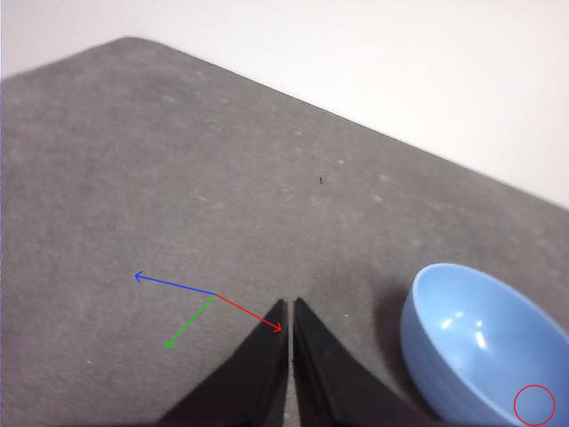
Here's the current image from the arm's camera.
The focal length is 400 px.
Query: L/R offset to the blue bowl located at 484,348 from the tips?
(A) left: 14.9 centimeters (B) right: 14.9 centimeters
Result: B
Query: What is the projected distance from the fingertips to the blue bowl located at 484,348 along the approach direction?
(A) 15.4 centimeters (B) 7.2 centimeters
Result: A
